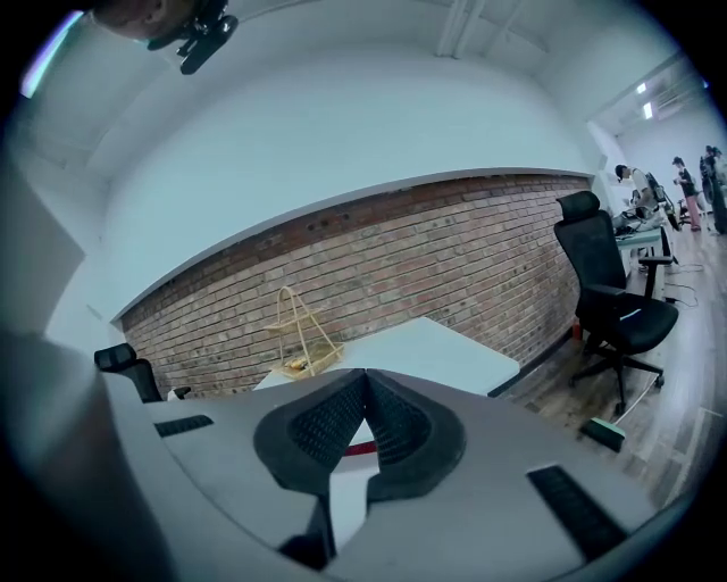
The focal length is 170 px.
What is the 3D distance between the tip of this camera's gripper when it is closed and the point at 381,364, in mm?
470

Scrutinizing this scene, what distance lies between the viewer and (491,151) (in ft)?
2.475

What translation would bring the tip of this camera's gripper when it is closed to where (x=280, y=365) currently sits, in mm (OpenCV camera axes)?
(-347, 275, 534)

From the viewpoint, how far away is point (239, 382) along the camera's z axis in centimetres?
84.3

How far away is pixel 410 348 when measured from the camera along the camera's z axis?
22.46 inches

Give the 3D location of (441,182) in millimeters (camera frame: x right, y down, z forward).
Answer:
(447, -611, 871)

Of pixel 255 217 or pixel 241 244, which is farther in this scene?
pixel 241 244

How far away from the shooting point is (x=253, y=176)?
0.711 metres

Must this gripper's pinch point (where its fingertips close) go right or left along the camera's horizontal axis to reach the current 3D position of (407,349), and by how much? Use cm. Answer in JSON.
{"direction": "right", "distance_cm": 15.5}

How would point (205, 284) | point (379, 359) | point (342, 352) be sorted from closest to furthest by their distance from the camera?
1. point (379, 359)
2. point (342, 352)
3. point (205, 284)

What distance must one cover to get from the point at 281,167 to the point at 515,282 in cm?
150.5

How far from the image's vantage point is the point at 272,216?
72.0 cm

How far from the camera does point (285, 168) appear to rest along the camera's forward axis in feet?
2.354

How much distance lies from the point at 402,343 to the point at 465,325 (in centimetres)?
49.4

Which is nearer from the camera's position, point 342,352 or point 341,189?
point 342,352

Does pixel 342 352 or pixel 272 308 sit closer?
pixel 342 352

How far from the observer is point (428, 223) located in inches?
34.34

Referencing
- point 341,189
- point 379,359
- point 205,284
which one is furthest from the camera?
point 205,284

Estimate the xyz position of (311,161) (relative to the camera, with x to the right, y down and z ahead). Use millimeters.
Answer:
(-262, -616, 722)

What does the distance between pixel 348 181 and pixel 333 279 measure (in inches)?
18.88

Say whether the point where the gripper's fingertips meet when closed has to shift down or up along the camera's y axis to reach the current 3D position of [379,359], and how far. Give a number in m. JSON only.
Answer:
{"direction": "down", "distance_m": 0.197}

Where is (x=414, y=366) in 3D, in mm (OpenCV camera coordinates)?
(138, 225, 450)

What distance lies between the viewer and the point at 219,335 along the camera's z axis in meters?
0.840

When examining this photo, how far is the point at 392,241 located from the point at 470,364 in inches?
26.39

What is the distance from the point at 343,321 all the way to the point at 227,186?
3.170 ft

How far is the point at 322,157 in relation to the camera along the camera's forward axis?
28.46 inches

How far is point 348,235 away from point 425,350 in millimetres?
643
